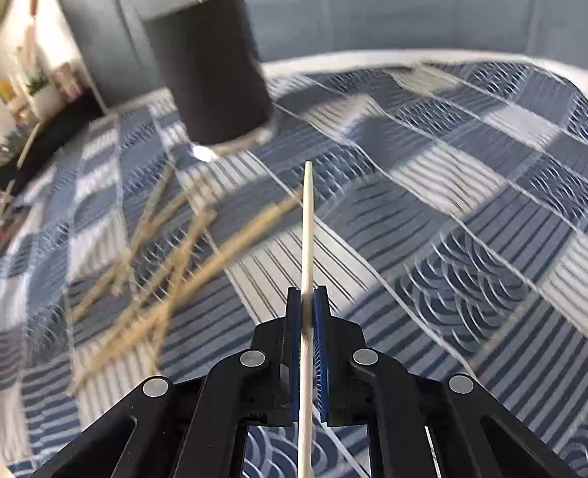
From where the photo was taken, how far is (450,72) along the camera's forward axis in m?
0.341

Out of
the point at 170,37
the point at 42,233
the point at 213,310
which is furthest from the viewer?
the point at 42,233

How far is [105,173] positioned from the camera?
0.369 m

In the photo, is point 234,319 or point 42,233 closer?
point 234,319

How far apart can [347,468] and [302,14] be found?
1.820ft

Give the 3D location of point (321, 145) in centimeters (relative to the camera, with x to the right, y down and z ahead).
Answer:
(2.6, -8.9, 29.0)

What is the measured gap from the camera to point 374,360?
79 millimetres

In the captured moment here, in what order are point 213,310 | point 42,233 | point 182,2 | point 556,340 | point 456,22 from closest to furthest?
point 556,340
point 213,310
point 42,233
point 456,22
point 182,2

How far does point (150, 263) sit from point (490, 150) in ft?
1.023

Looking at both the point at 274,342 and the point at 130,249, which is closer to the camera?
the point at 274,342

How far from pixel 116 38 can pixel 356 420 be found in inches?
28.95

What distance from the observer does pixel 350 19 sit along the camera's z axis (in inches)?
15.81

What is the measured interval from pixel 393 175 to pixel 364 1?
0.342 meters

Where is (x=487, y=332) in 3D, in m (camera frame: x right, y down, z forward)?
(0.107, 0.054, 0.144)

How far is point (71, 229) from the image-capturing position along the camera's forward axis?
300 mm

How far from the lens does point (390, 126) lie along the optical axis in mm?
290

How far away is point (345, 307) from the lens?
178 mm

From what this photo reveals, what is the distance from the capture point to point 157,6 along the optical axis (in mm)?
420

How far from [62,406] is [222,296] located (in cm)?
15.8

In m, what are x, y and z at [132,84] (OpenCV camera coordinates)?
(-0.367, -0.341, 0.573)

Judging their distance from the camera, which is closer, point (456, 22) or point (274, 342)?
point (274, 342)

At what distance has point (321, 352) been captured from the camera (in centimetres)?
8.6

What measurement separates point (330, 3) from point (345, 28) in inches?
1.95
